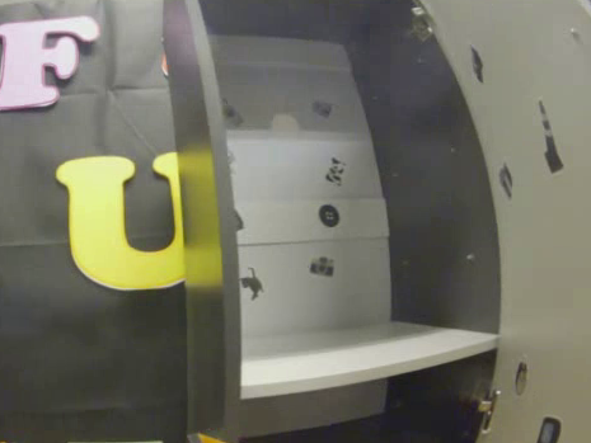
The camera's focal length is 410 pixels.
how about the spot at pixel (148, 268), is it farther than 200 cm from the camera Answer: No
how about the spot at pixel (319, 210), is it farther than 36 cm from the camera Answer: Yes
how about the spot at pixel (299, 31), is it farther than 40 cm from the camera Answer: Yes
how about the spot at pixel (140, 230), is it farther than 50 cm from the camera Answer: Yes
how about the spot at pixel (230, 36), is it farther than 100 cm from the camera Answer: No
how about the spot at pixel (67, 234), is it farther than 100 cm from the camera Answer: No
